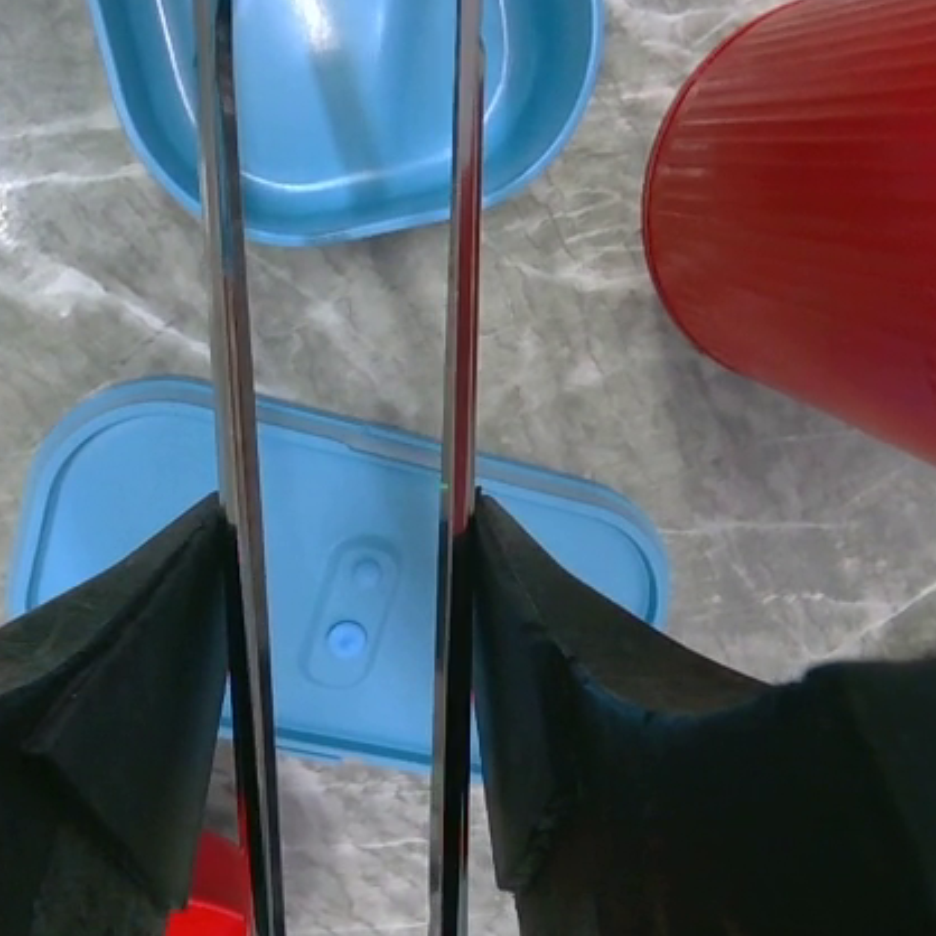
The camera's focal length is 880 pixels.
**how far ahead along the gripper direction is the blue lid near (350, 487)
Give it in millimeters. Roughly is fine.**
56 mm more.

